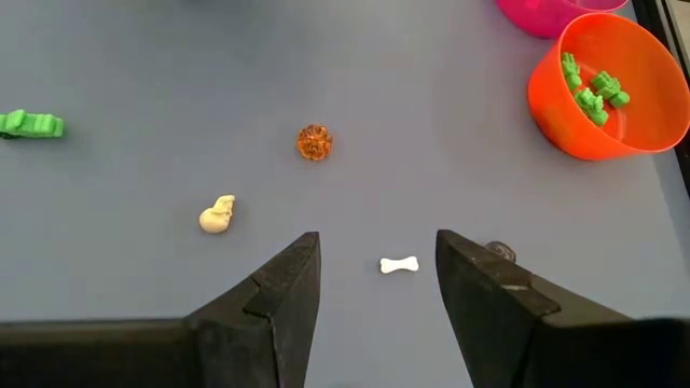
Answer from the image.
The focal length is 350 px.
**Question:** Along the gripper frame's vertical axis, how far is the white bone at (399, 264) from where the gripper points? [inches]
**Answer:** Go 2.6 inches down.

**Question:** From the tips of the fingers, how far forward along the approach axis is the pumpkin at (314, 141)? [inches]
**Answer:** 5.1 inches or so.

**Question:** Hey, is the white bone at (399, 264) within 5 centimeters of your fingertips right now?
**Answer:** No

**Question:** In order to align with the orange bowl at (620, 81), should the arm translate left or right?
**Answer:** Right, no doubt.

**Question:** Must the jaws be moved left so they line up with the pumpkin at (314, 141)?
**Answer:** Yes

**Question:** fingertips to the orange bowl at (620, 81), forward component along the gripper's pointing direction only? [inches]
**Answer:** That'd be 8.8 inches.

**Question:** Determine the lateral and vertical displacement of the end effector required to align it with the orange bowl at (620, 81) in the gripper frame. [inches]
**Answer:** Shift 9.1 inches right and 1.6 inches up.

